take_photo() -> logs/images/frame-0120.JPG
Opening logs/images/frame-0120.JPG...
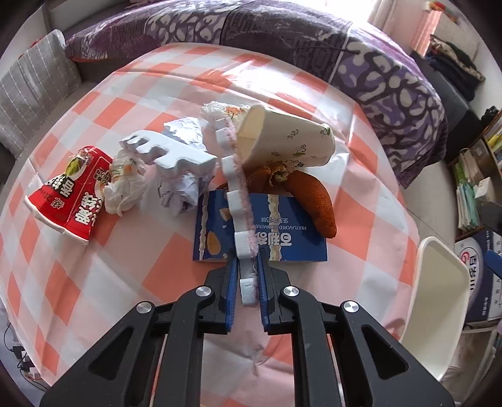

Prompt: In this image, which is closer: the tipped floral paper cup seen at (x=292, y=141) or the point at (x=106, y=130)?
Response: The tipped floral paper cup seen at (x=292, y=141).

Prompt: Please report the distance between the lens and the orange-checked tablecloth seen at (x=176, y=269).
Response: 14.4 centimeters.

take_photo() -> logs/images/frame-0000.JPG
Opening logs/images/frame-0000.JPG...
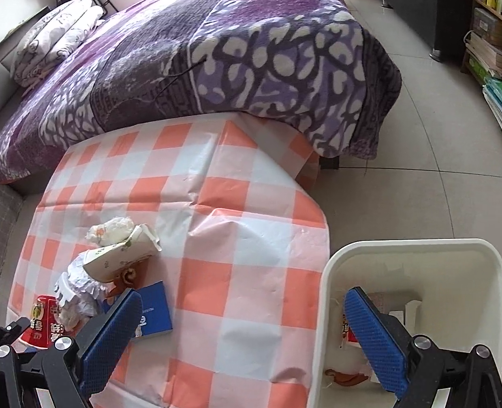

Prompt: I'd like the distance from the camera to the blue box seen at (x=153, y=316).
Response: 22.7 centimeters.

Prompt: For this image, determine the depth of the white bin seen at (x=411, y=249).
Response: 20.9 centimeters.

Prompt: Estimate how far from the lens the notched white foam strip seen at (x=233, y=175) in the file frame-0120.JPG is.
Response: 12.3 centimeters.

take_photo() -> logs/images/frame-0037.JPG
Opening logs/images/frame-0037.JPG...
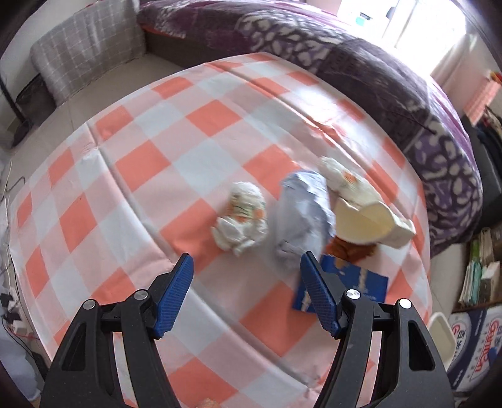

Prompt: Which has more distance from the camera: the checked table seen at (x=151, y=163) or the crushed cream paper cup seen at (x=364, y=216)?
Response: The checked table.

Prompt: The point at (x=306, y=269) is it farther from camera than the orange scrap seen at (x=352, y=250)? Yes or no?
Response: No.

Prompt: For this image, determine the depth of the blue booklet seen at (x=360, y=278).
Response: 15.8 centimeters.

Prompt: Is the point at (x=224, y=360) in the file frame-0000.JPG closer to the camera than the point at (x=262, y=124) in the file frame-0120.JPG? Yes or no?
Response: No.

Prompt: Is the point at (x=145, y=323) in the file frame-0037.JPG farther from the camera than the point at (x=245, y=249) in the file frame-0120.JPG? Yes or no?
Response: No.

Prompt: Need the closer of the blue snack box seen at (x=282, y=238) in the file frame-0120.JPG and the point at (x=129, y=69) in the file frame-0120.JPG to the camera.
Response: The blue snack box seen at (x=282, y=238) in the file frame-0120.JPG.

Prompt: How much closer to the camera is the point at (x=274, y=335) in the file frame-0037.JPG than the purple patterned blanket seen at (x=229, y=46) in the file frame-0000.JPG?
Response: 18.9 centimeters.

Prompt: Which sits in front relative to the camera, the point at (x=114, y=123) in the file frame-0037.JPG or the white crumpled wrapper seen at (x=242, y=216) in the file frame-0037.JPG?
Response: The white crumpled wrapper seen at (x=242, y=216) in the file frame-0037.JPG.

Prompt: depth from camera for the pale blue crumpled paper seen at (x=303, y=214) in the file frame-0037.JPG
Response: 14.8 centimeters.

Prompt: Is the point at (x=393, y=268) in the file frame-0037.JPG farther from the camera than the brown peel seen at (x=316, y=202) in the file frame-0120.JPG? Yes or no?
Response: Yes.

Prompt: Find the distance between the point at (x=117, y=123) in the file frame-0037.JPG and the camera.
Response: 21.9 centimeters.

